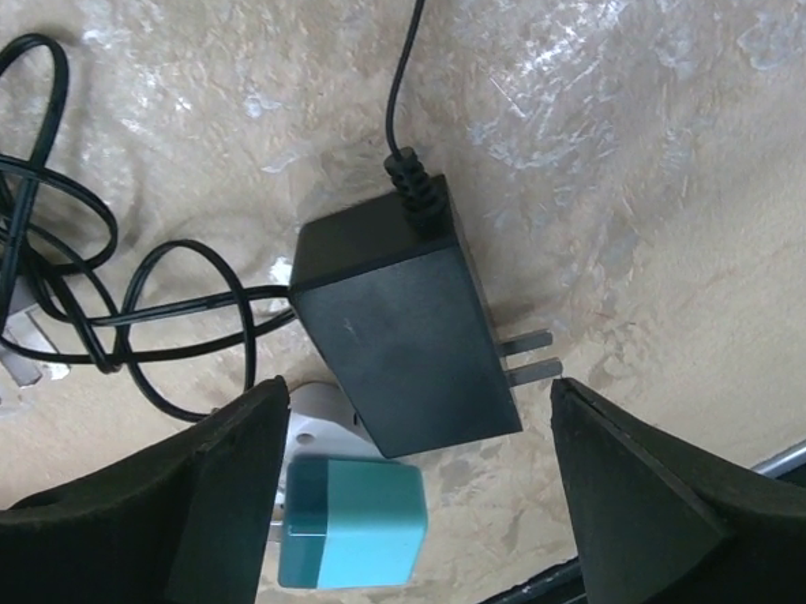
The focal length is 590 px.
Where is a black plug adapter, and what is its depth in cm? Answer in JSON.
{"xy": [386, 300], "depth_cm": 13.9}
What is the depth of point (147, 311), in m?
0.146
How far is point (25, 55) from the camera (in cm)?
12.7
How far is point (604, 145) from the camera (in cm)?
15.4
